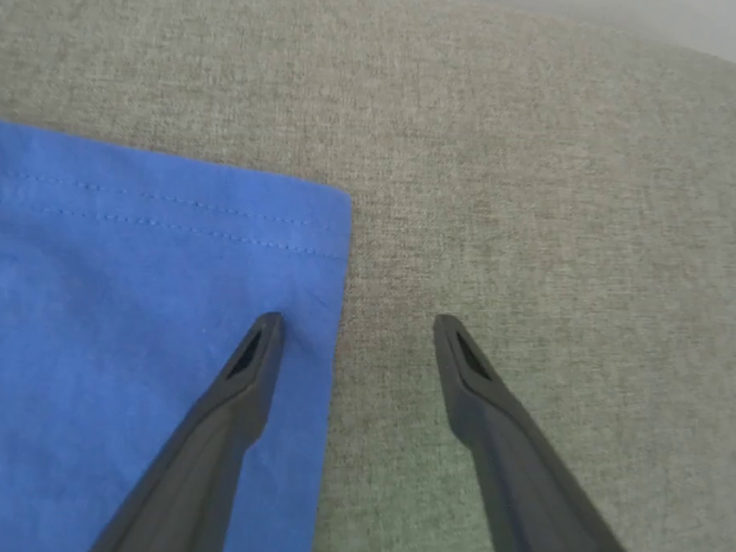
| lens-to-point (x=155, y=126) distance | 4.4 inches |
| point (x=113, y=97) depth (from camera) | 4.4 inches |
| point (x=425, y=250) z-depth | 4.6 inches |
| line length point (x=155, y=126) to point (x=425, y=250) | 3.4 inches |
| depth of point (x=500, y=96) | 5.4 inches |
| measured depth of point (x=513, y=540) | 2.4 inches |
